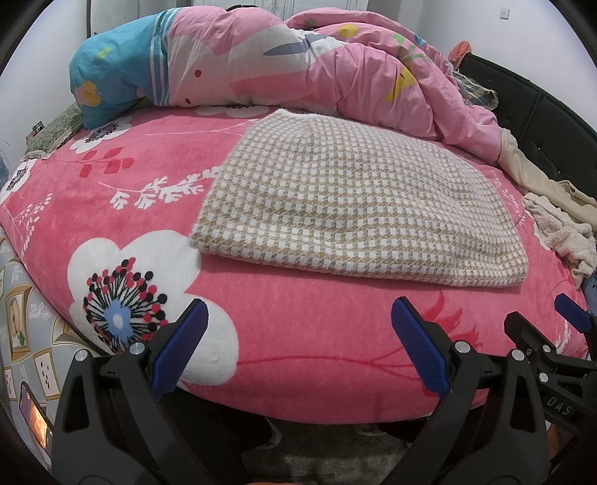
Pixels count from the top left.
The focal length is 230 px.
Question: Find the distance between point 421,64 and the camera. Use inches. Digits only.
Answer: 15.3

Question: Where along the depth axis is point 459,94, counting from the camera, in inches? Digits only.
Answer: 16.2

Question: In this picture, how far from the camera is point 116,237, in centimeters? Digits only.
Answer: 21.8

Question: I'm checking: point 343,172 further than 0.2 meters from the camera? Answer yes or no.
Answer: yes

